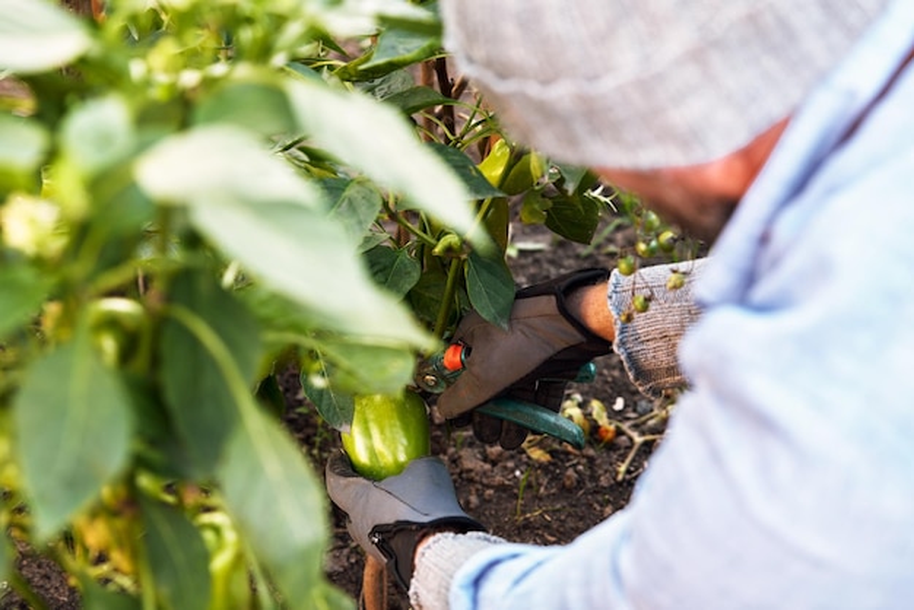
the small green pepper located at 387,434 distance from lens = 1210mm
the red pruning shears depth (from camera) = 1270mm
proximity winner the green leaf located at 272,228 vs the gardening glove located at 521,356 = the green leaf
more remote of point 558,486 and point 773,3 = point 558,486
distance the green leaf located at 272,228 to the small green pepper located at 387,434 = 553mm
